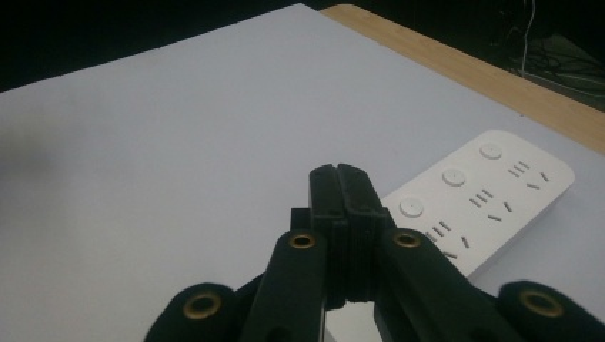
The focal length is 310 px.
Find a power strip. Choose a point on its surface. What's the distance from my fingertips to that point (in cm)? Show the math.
Where the fingertips would meet: at (326, 188), depth ≈ 11.2 cm
Power strip: at (471, 203), depth ≈ 20.2 cm
Forward = object depth - fingertip depth = 20.2 - 11.2 = 9.0 cm
Right of the fingertips ≈ 10.2 cm
Down from the fingertips ≈ 1.5 cm
Distance = √(forward² + right² + down²) = √(9.0² + 10.2² + 1.5²) = 13.7 cm
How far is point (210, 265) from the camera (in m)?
0.216
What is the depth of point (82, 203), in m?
0.259
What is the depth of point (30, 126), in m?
0.336
